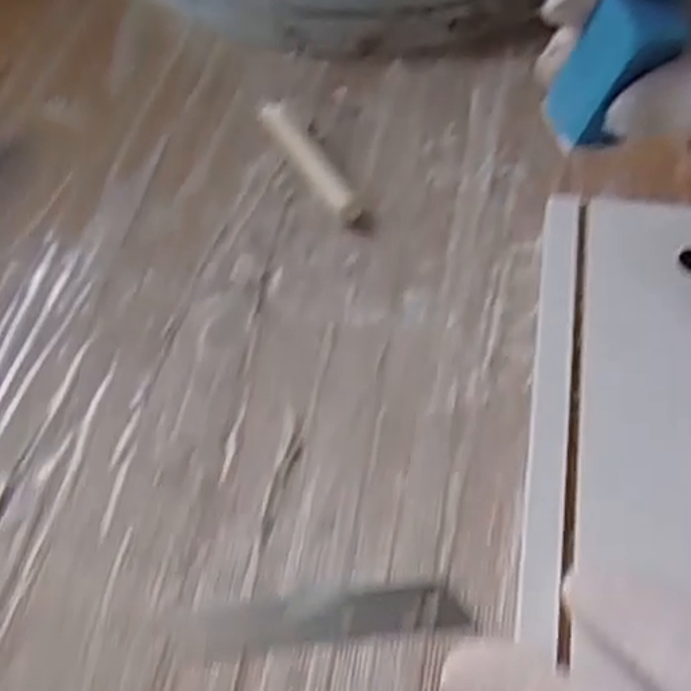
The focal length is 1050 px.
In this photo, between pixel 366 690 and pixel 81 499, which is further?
pixel 81 499

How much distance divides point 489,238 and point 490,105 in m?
0.09

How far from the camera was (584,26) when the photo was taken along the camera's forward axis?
359 millimetres

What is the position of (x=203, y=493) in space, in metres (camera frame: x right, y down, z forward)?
(-0.053, 0.055, 0.391)

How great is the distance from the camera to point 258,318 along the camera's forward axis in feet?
1.42

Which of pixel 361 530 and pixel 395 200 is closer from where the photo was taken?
pixel 361 530

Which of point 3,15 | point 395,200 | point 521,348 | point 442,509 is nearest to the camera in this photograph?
point 442,509

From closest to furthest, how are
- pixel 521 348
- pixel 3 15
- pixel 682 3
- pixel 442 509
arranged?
1. pixel 682 3
2. pixel 442 509
3. pixel 521 348
4. pixel 3 15

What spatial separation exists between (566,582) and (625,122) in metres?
0.15

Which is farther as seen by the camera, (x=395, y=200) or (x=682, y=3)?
(x=395, y=200)

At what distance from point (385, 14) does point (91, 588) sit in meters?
0.31

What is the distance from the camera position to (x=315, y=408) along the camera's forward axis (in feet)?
1.33

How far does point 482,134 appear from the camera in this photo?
1.624ft

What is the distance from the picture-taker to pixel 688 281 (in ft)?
1.39

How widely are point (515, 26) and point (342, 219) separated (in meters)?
0.16

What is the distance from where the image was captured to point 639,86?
1.146 ft

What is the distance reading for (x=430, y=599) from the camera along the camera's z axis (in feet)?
1.17

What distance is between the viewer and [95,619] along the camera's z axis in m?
0.36

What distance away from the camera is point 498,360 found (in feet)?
1.36

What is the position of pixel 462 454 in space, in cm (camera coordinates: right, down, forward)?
(4.3, 4.0, 39.1)

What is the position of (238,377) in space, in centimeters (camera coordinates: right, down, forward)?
(-4.3, 1.3, 41.8)

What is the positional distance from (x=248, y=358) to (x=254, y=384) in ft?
0.04

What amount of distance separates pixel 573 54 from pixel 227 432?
18.7cm
